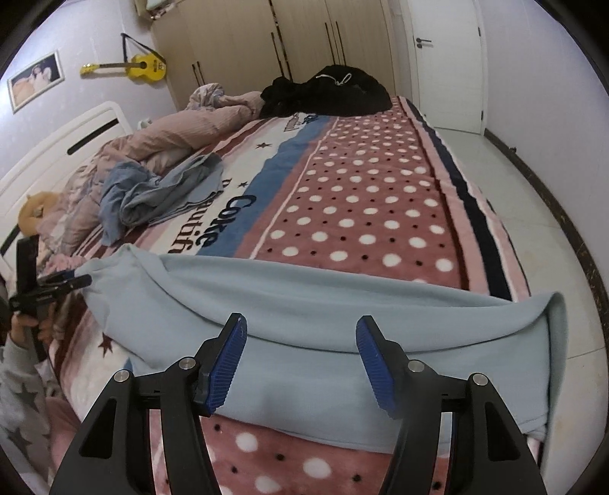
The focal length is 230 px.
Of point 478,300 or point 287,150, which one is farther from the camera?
point 287,150

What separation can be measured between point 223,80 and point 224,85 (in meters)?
0.053

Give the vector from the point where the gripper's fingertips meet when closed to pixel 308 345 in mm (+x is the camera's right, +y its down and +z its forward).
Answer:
(7, 36, 59)

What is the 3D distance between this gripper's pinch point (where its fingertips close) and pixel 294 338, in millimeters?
73

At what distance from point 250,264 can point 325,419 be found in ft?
0.589

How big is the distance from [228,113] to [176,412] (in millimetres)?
1103

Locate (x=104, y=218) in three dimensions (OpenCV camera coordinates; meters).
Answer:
(-0.470, -0.098, 0.414)

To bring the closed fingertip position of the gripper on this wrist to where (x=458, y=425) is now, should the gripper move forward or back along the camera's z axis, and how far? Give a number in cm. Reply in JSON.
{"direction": "back", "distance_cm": 8.1}

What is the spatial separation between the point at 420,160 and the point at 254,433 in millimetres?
488

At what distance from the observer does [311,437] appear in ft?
0.439

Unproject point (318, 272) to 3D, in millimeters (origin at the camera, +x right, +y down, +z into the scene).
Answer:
(19, 13, 232)

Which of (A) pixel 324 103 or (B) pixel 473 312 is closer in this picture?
(B) pixel 473 312

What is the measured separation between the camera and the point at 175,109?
1.848 metres

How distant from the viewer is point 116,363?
215 millimetres

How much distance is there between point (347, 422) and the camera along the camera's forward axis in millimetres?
135

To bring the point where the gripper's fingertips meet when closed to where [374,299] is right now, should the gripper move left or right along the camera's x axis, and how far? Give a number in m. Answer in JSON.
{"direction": "right", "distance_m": 0.067}

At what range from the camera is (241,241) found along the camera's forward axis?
1.045 feet

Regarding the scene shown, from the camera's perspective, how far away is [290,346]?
7.57 inches

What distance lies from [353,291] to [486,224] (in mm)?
225

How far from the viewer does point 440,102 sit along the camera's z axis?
5.485 feet

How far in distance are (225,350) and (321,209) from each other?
10.75 inches

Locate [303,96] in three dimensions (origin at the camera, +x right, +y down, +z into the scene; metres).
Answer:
(0.018, -0.655, 0.784)

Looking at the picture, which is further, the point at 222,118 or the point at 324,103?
the point at 222,118

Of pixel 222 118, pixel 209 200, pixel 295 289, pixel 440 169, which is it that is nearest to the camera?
pixel 295 289

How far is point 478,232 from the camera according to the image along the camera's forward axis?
23.5 cm

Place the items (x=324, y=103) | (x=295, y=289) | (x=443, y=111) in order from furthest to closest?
(x=443, y=111) > (x=324, y=103) > (x=295, y=289)

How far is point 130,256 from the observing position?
33.3cm
